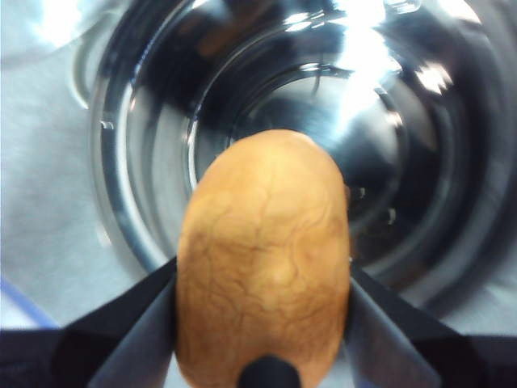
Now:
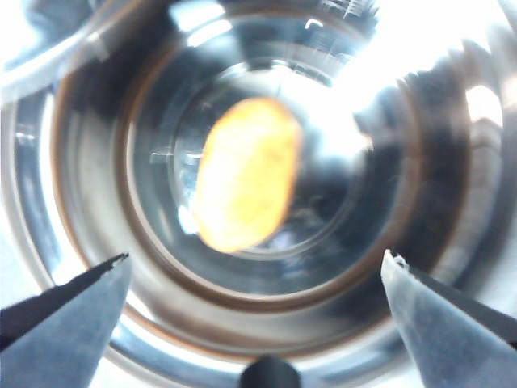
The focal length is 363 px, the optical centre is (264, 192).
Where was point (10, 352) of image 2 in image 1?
on the gripper
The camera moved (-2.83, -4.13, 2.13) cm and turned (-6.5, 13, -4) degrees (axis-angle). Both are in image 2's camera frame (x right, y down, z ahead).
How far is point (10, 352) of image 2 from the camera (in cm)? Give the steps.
Same point in image 1: it moves with the camera, so can't triangulate
Depth ~ 5.3 cm
